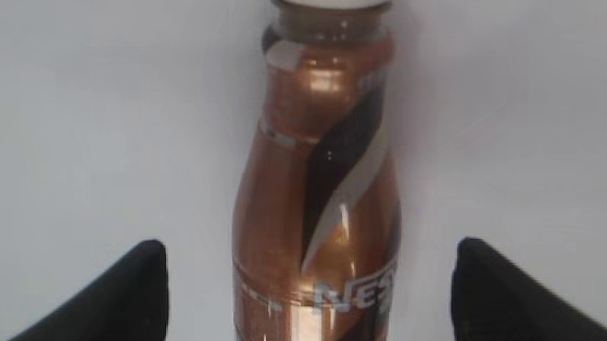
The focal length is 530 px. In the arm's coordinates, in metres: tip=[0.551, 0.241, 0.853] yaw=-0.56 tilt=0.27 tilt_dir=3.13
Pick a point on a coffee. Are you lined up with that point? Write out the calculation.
Coffee: pixel (320, 210)
Spot straight below the gripper: (337, 190)
Offset right in the image: about -0.004 m
Offset up in the image: about -0.006 m
Image right, in the arm's axes = (cos(yaw), sin(yaw)) = (cos(-0.56), sin(-0.56)) = (0.847, -0.531)
Image up, in the arm's axes = (-sin(yaw), cos(yaw)) = (0.531, 0.847)
Move = offset right * image right + offset up * image up = -0.004 * (0.847, -0.531) + (-0.006) * (0.531, 0.847) = (-0.007, -0.003) m
Target = tip + move = (0.551, 0.241) + (-0.007, -0.003) = (0.544, 0.238) m
Length of the move = sqrt((-0.007)^2 + (-0.003)^2) = 0.008 m
Lined up (within 0.02 m)? 0.008 < 0.02, so yes
